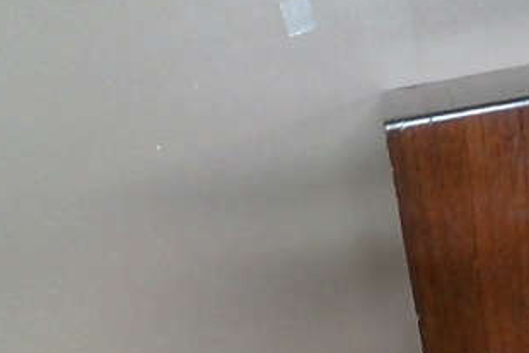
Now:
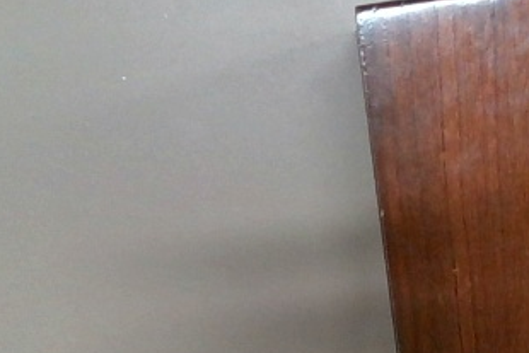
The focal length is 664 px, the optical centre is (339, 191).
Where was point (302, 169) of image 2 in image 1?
[337, 228]
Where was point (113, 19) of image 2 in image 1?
[144, 91]
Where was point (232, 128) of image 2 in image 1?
[266, 191]
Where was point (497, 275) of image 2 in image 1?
out of view
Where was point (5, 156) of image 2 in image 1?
[50, 225]
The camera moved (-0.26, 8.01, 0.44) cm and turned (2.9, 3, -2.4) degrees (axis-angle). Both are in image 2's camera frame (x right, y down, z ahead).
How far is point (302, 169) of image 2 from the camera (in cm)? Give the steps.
Match in image 1: (337, 228)
Lens distortion: small
With the camera's turn undone = (337, 228) rotated by (-2.9, -3, 2.4) degrees = (300, 261)
Parallax in y = 261 - 169 = 92 px
Pixels from centre = 261 - 191 = 70 px
Depth = (focal length · move down - pixels from centre · move ahead) / parallax = (664 · 8.01 - 70 · 0.44) / 92 = (5318.64 - 30.8) / 92 = 5287.84 / 92 = 57.5 cm
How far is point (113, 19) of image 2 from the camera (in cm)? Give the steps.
Match in image 1: (144, 91)
Lens distortion: small
With the camera's turn undone = (144, 91) rotated by (-2.9, -3, 2.4) degrees = (111, 115)
Parallax in y = 115 - 19 = 96 px
Pixels from centre = 115 - 191 = -76 px
Depth = (focal length · move down - pixels from centre · move ahead) / parallax = (664 · 8.01 - (-76) · 0.44) / 96 = (5318.64 - (-33.44)) / 96 = 5352.08 / 96 = 55.8 cm
